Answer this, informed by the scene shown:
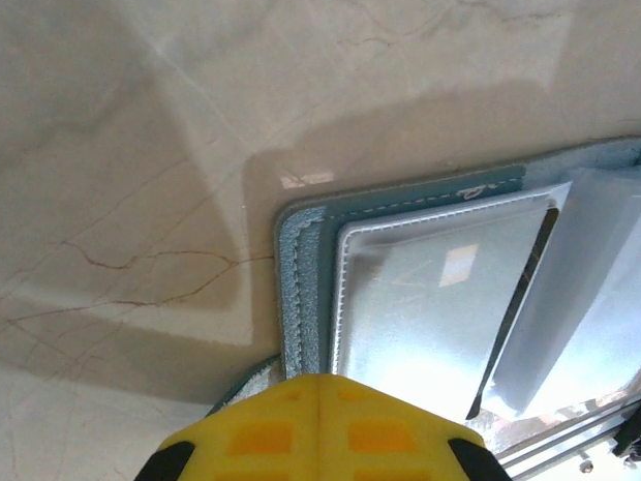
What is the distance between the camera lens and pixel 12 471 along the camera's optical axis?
83mm

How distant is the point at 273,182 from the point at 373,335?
1.78 inches

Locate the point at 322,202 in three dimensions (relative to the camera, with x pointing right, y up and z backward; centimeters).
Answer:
(0.0, 0.7, -7.6)

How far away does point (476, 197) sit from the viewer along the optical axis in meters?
0.09

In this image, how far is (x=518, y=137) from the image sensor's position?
0.299 ft

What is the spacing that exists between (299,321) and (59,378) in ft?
0.15

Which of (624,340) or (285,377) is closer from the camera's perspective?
(285,377)

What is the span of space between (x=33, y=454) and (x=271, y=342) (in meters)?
0.05

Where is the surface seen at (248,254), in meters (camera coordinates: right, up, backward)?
(-0.014, -0.003, -0.078)

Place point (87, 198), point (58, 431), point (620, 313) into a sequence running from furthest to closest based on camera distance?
point (620, 313) → point (58, 431) → point (87, 198)

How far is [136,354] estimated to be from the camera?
0.08 m

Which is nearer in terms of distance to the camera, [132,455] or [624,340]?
[132,455]

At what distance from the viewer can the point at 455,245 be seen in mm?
90

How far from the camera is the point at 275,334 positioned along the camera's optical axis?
0.09 meters

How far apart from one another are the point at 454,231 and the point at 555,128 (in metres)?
0.04

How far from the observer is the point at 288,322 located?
87 mm

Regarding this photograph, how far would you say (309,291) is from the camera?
84 mm

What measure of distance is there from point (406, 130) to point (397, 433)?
0.179 ft

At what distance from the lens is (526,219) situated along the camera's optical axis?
96 mm

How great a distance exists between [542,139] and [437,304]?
0.150 feet

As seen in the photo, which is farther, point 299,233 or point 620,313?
point 620,313

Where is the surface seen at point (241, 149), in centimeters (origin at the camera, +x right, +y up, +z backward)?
(-1.3, 1.5, -6.6)

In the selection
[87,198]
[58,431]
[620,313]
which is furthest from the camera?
[620,313]
